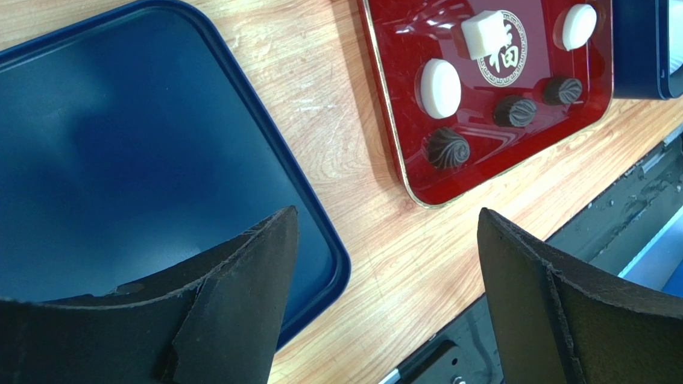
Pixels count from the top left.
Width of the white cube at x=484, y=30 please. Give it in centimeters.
2.9
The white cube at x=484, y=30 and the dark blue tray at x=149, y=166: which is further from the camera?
white cube
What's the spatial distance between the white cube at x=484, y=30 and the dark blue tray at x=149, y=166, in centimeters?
21.5
